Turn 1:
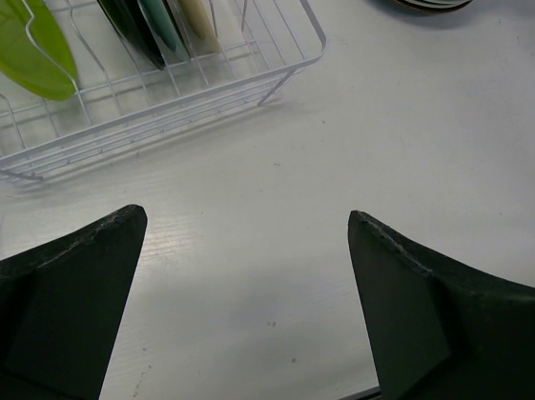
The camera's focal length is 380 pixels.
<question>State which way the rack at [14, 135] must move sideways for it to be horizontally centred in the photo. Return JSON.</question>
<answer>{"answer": "right"}</answer>
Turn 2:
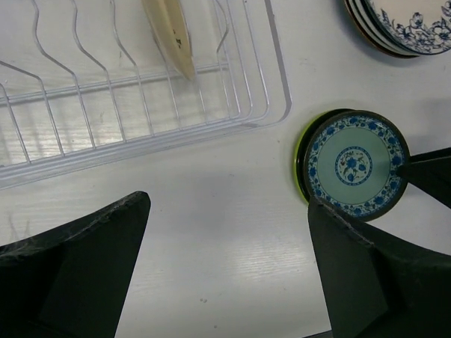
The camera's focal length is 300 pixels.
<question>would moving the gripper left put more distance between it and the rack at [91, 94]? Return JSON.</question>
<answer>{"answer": false}</answer>
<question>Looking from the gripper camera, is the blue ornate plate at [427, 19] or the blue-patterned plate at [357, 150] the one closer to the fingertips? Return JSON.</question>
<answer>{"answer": "blue-patterned plate"}</answer>
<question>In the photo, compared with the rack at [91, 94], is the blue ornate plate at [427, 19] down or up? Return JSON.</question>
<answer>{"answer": "up"}</answer>
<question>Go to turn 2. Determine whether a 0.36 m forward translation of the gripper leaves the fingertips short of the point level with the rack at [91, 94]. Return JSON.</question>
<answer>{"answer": false}</answer>
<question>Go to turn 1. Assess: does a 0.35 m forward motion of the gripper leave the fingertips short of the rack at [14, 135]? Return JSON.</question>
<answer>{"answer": false}</answer>
